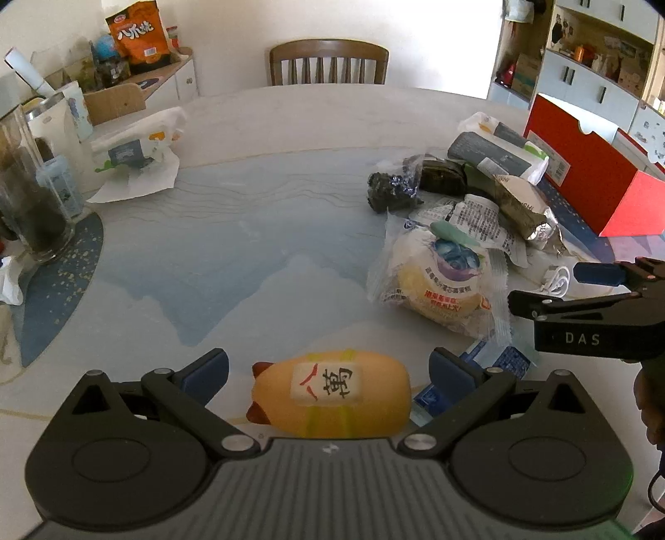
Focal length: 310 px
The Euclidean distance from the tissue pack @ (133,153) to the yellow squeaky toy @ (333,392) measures 33 cm.
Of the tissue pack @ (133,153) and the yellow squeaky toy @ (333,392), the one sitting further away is the tissue pack.
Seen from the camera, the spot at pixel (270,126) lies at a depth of 40 cm.
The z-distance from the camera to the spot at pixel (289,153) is 34 cm.
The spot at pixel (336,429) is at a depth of 12 cm.
